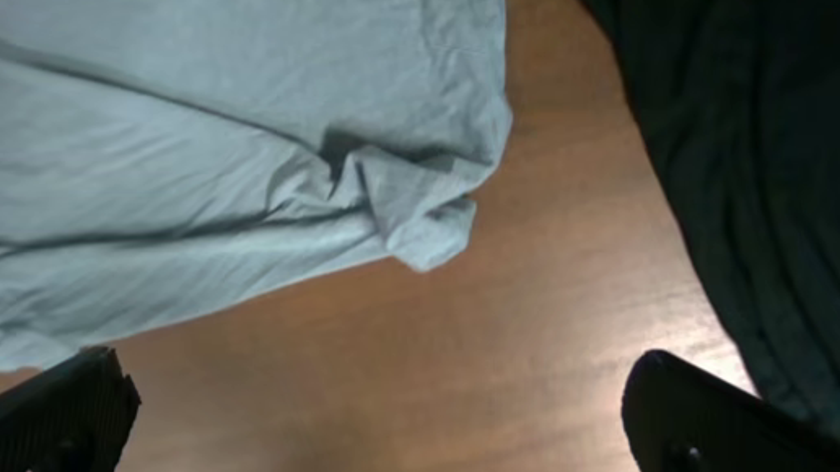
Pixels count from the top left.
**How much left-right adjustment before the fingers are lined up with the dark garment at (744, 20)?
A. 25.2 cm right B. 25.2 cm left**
A.

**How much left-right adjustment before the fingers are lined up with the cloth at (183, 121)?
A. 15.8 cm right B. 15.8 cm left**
B.

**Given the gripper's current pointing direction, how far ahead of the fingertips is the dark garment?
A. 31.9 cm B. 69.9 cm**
A.

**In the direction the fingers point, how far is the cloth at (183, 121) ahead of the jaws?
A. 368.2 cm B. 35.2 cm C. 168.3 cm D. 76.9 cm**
B.

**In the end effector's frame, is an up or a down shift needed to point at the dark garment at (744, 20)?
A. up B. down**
A.

